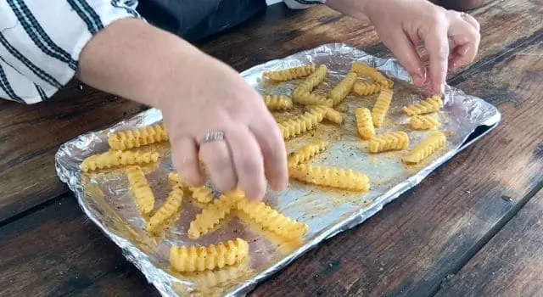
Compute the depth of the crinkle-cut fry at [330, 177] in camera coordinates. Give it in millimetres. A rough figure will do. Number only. 824
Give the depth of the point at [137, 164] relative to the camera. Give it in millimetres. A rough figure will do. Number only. 840
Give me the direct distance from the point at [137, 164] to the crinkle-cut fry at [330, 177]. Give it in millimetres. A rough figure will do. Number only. 164
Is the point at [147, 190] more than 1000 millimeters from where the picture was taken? no
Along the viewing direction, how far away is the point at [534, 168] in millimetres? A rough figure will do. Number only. 864
